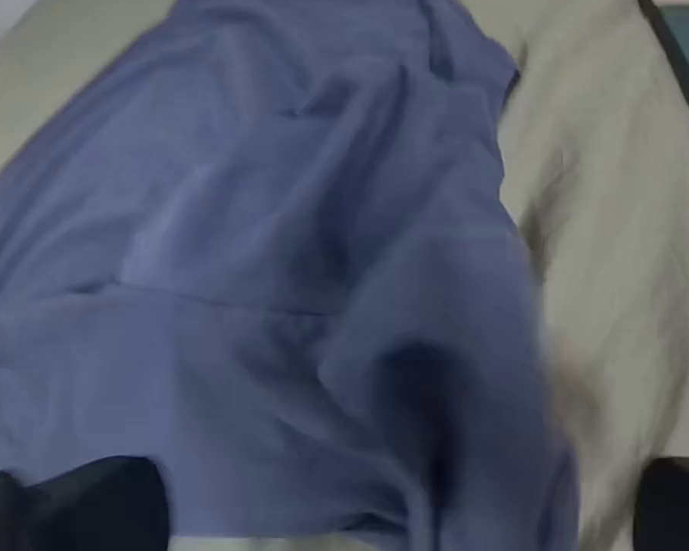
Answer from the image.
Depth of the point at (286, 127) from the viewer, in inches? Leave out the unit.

9.5

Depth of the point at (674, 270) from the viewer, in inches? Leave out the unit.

5.2

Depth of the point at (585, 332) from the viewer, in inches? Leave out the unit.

5.5

